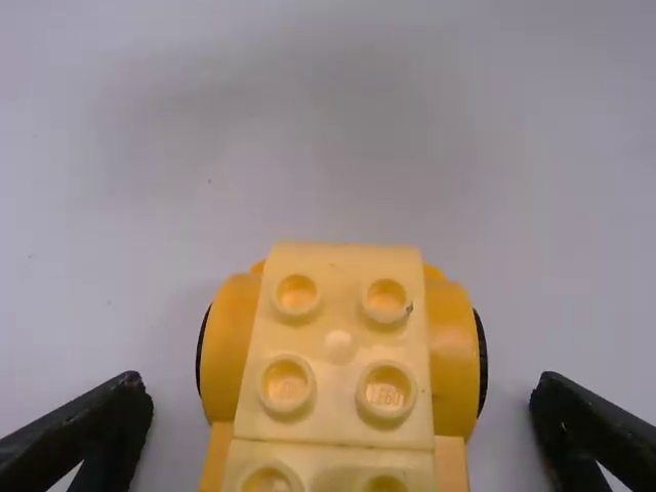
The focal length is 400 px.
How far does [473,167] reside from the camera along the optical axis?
152mm

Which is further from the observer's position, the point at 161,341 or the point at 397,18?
the point at 397,18

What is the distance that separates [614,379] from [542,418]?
3.1 centimetres

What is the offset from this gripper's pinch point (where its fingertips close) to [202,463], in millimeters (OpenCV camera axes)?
(-33, 17, 0)

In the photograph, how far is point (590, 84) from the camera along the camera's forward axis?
0.600ft

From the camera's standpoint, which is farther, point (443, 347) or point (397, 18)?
point (397, 18)

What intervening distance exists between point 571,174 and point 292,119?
11.2cm

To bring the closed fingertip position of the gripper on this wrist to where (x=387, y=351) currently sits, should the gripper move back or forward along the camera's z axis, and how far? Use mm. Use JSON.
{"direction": "back", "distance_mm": 27}

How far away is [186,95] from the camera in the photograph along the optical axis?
0.181 m

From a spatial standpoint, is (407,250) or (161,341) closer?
(407,250)

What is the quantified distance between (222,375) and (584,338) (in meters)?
0.098

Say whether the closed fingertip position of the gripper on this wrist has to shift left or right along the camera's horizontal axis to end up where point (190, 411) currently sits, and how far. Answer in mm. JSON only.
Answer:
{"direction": "left", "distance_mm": 38}

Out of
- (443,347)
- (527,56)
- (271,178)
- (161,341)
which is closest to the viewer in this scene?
(443,347)

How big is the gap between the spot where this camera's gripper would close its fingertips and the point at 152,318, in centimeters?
6.1

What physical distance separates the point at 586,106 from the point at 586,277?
9.3 cm

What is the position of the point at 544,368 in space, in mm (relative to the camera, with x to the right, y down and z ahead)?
(56, 32, 107)

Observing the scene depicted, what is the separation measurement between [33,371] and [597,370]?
15.3 centimetres

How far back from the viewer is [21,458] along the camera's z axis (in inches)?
2.32

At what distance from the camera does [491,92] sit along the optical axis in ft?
0.590

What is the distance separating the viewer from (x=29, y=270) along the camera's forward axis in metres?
0.128

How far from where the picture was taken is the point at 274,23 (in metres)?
0.220

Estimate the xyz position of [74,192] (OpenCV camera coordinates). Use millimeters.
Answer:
(-98, -21, 147)

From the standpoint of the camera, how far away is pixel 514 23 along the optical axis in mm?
216

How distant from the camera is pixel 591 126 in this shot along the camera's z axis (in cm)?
16.6

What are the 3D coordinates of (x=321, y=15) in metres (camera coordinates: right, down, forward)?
(-0.009, -0.132, 0.224)

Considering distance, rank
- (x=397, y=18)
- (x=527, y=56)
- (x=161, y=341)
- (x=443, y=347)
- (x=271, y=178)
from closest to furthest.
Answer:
(x=443, y=347), (x=161, y=341), (x=271, y=178), (x=527, y=56), (x=397, y=18)

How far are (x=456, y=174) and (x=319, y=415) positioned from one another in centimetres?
11.3
